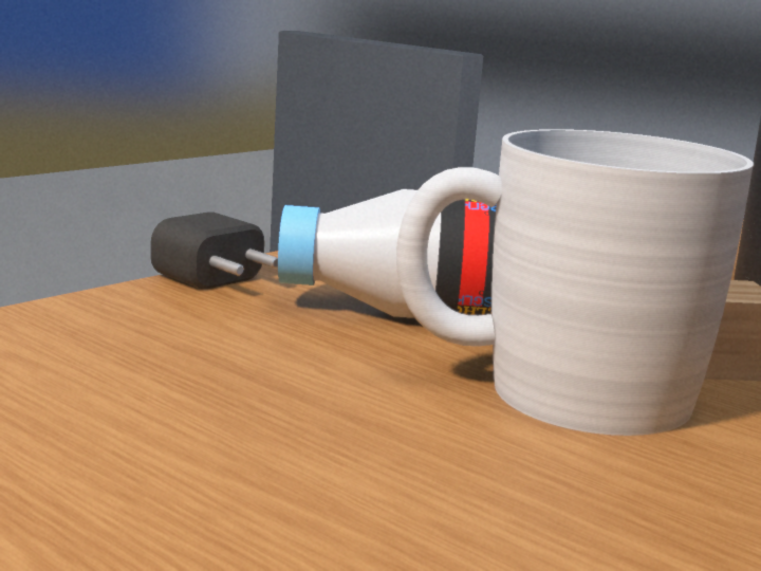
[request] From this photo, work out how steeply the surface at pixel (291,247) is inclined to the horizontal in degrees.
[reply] 80°
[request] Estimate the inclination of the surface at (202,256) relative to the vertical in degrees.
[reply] 0°
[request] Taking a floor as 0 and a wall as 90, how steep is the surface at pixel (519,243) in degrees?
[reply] 88°
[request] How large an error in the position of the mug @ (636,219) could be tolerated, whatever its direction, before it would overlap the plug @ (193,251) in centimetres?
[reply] 10 centimeters
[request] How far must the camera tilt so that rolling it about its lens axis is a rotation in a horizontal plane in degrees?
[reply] 74°
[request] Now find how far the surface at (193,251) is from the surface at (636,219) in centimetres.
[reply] 19 centimeters
